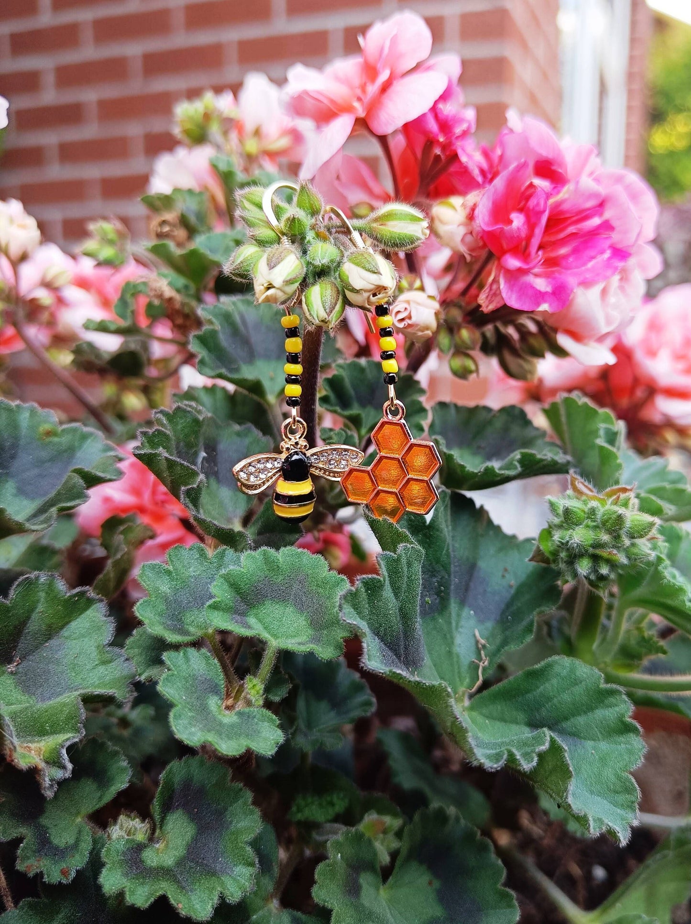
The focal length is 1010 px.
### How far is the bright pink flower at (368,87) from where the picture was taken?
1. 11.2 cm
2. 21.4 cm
2.

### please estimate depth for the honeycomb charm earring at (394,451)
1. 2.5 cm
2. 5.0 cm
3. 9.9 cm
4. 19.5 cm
4.

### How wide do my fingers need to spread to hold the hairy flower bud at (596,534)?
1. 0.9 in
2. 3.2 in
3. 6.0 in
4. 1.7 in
1.

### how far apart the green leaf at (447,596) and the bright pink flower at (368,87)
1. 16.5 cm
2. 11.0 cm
2.

